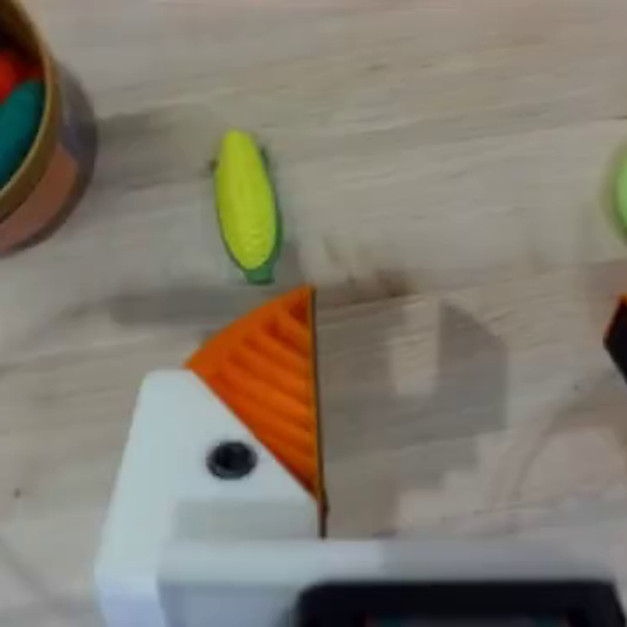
Tell me how wide the small yellow corn cob is. Answer in inches. Answer: 1.5 inches.
Looking at this photo, what's the depth of the orange bucket? Answer in inches. Answer: 12.2 inches.
Need the small yellow corn cob's length. Answer in inches. Answer: 3.7 inches.
Estimate depth: the small yellow corn cob. Answer in inches. Answer: 14.6 inches.
